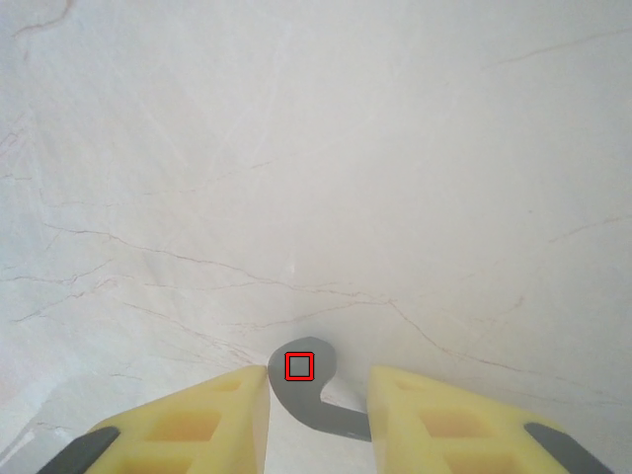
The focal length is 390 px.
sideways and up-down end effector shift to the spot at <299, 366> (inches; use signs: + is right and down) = -0.2, -0.3
